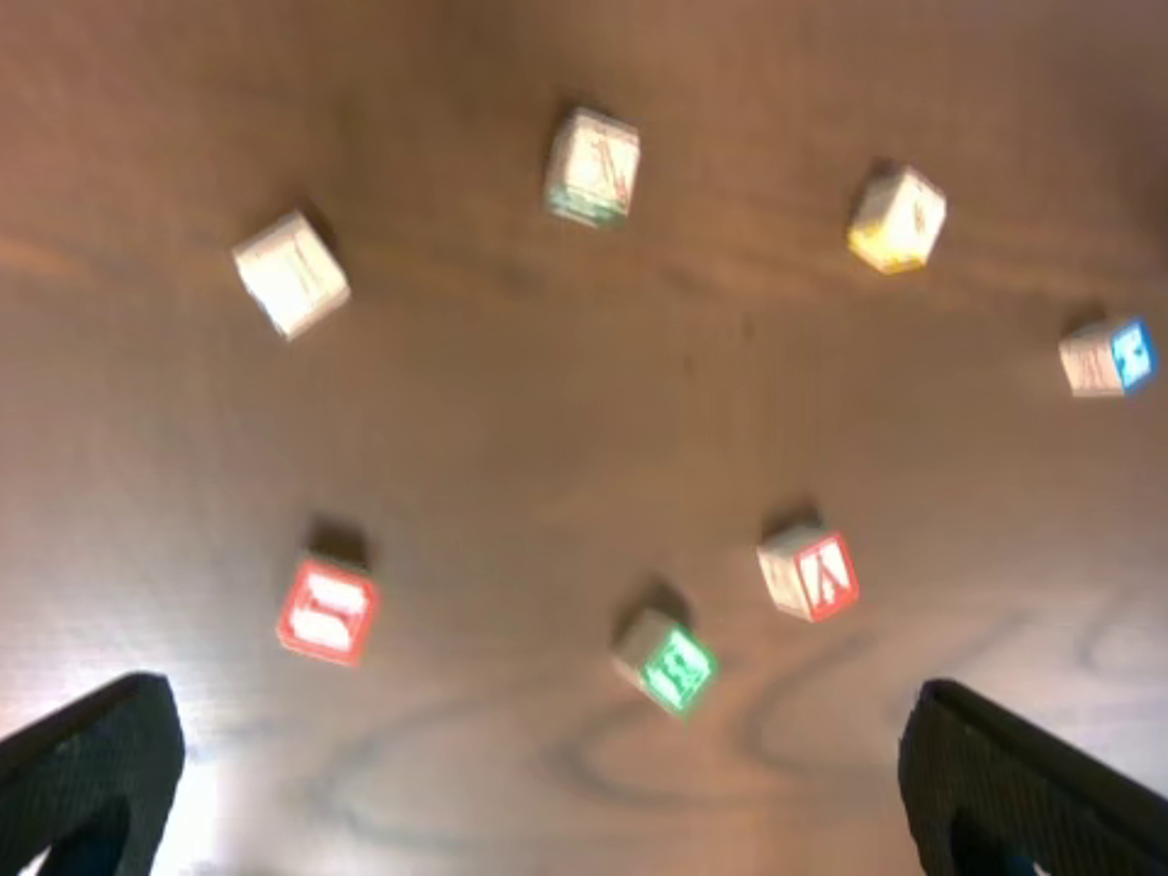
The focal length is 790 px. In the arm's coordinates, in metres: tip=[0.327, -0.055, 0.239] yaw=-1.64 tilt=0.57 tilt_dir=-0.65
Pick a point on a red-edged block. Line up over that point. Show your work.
Red-edged block: pixel (329, 607)
Spot straight below the gripper: (333, 525)
Offset right in the picture ≈ -0.004 m
Offset up in the picture ≈ -0.028 m
Picture right, in the arm's axes = (cos(yaw), sin(yaw)) = (cos(-1.64), sin(-1.64)) = (-0.069, -0.998)
Picture up, in the arm's axes = (-sin(yaw), cos(yaw)) = (0.998, -0.069)
Move = offset right * picture right + offset up * picture up = -0.004 * (-0.069, -0.998) + (-0.028) * (0.998, -0.069) = (-0.028, 0.006) m
Target = tip + move = (0.327, -0.055) + (-0.028, 0.006) = (0.299, -0.049) m
Distance to move = sqrt((-0.028)^2 + 0.006^2) = 0.029 m
Lined up already (within 0.02 m)? 0.029 >= 0.02, so no
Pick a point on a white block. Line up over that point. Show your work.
White block: pixel (894, 234)
Spot straight below the gripper: (333, 525)
Offset right in the picture ≈ 0.262 m
Offset up in the picture ≈ 0.138 m
Picture right, in the arm's axes = (cos(yaw), sin(yaw)) = (cos(-1.64), sin(-1.64)) = (-0.069, -0.998)
Picture up, in the arm's axes = (-sin(yaw), cos(yaw)) = (0.998, -0.069)
Move = offset right * picture right + offset up * picture up = 0.262 * (-0.069, -0.998) + 0.138 * (0.998, -0.069) = (0.120, -0.271) m
Target = tip + move = (0.327, -0.055) + (0.120, -0.271) = (0.447, -0.326) m
Distance to move = sqrt(0.120^2 + (-0.271)^2) = 0.296 m
Lined up already (within 0.02 m)? 0.296 >= 0.02, so no
